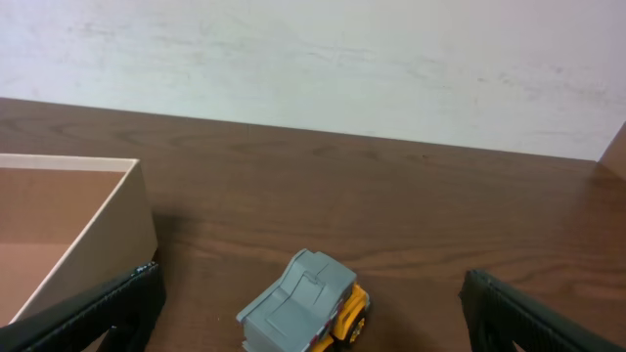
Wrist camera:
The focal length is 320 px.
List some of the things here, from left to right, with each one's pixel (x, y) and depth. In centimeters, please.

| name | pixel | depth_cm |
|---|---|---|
| beige box | [69, 226] | 30.5 |
| gray yellow toy truck | [318, 304] | 20.6 |

